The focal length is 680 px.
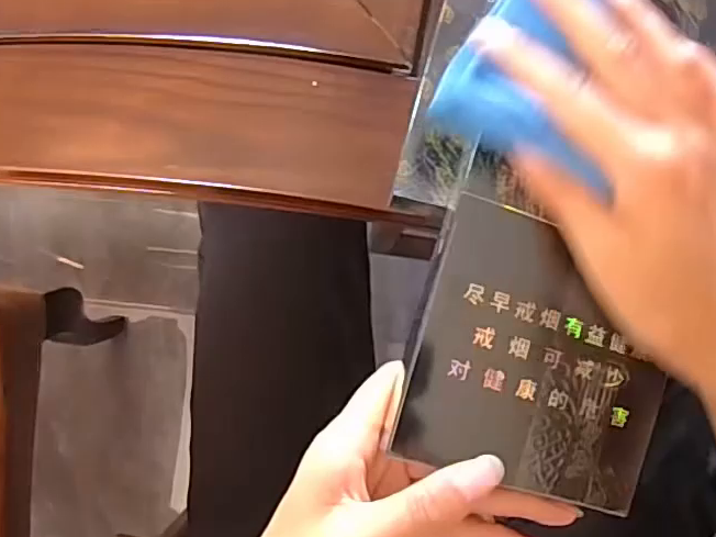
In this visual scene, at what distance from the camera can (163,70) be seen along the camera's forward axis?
30.1 cm

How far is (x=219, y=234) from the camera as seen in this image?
427 millimetres

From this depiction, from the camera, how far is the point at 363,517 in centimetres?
22.9

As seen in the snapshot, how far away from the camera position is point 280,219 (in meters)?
0.43

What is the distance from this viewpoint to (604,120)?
0.723 feet

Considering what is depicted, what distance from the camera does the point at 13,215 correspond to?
102.1cm

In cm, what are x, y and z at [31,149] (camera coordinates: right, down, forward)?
(-15.9, -6.4, 30.0)

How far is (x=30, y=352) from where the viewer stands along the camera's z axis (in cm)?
61.3

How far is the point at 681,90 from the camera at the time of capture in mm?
229

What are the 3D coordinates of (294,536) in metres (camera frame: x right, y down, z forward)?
(-0.026, 0.099, 0.238)

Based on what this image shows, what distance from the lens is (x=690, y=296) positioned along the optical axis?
214 millimetres
